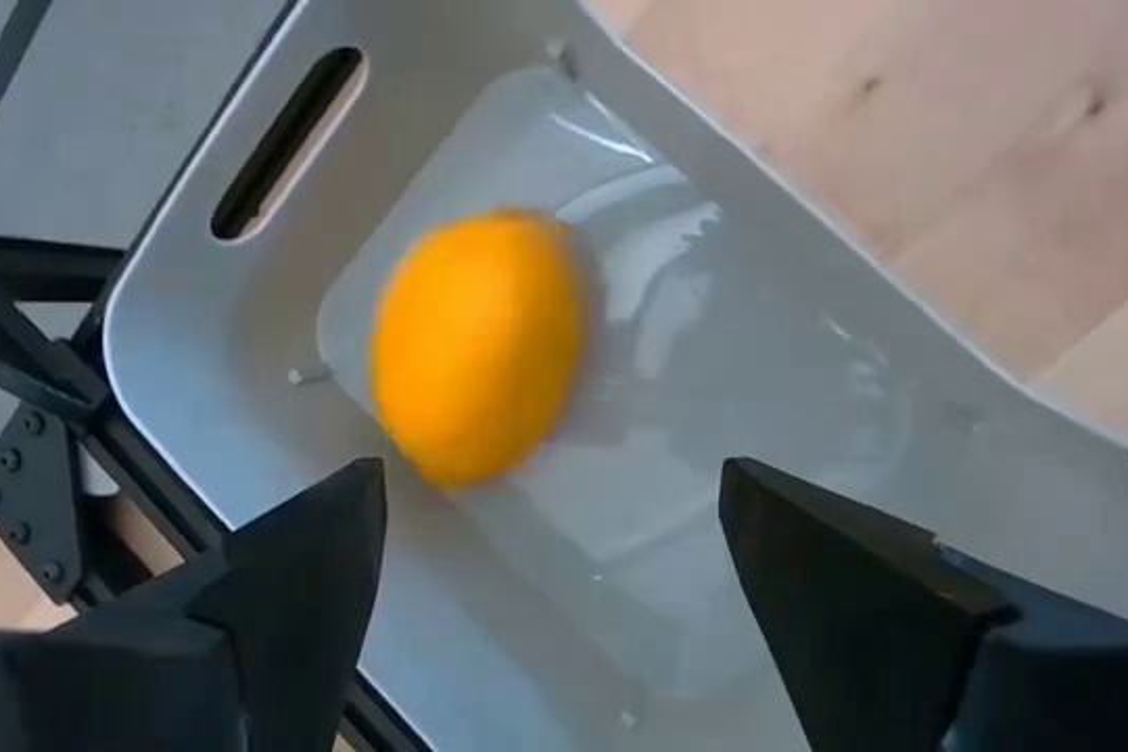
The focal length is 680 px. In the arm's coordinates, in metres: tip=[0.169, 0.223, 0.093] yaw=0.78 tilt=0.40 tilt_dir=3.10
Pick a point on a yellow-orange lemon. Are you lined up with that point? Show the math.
Yellow-orange lemon: pixel (473, 343)
Where the gripper would land: (620, 425)
Gap right in the image ≈ -0.032 m
Gap up in the image ≈ 0.026 m
Image right, in the arm's axes = (cos(yaw), sin(yaw)) = (cos(0.78), sin(0.78)) = (0.711, 0.703)
Image up, in the arm's axes = (-sin(yaw), cos(yaw)) = (-0.703, 0.711)
Move = gap right × image right + gap up × image up = -0.032 × (0.711, 0.703) + 0.026 × (-0.703, 0.711) = (-0.041, -0.004) m
New position = tip + move = (0.169, 0.223) + (-0.041, -0.004) = (0.128, 0.219) m
Length of the move = √((-0.041)² + (-0.004)²) = 0.041 m
Lined up (within 0.02 m)? 0.041 ≥ 0.02, so no
